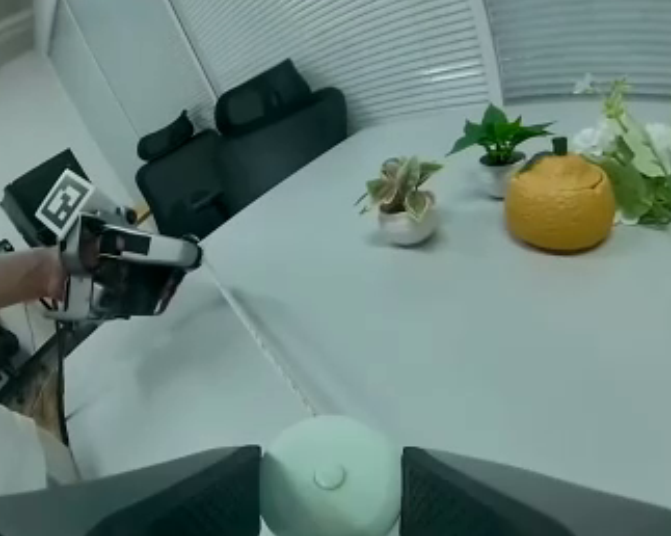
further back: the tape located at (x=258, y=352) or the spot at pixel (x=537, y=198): tape located at (x=258, y=352)
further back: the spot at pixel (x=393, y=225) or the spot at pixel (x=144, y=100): spot at pixel (x=144, y=100)
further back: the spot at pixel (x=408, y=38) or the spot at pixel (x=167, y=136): spot at pixel (x=167, y=136)
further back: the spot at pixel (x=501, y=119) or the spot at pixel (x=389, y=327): spot at pixel (x=501, y=119)
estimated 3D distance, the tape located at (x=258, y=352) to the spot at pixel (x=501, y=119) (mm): 367
